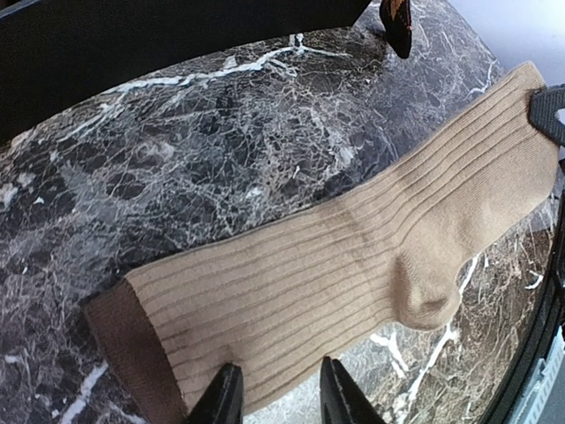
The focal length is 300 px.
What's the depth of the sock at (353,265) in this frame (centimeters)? 15.8 centimeters or so.
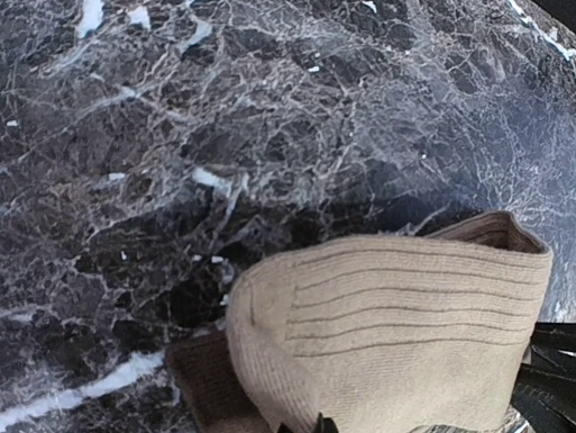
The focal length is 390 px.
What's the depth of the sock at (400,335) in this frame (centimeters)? 11.6 centimeters or so.
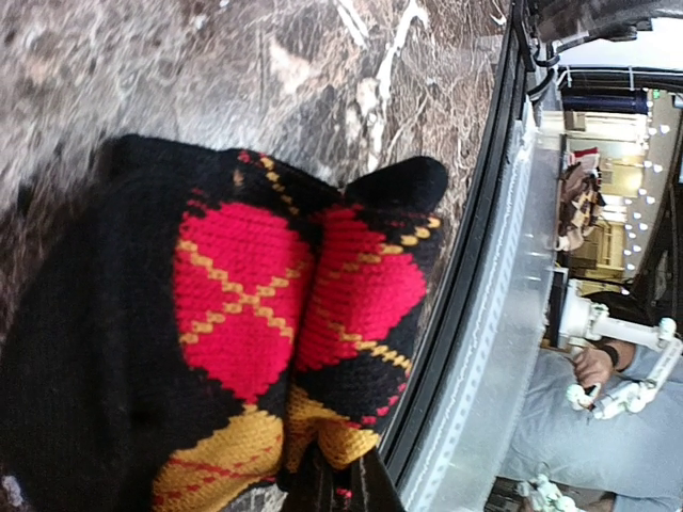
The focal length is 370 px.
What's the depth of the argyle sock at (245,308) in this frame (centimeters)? 6.2 centimeters or so.
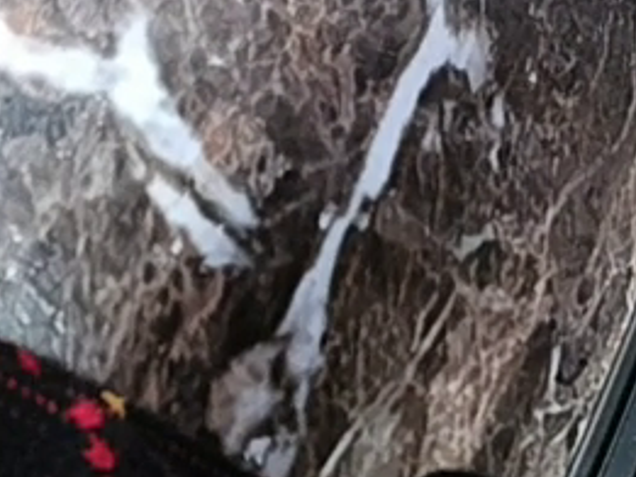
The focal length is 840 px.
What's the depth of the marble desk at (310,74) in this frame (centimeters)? 10.6 centimeters or so.
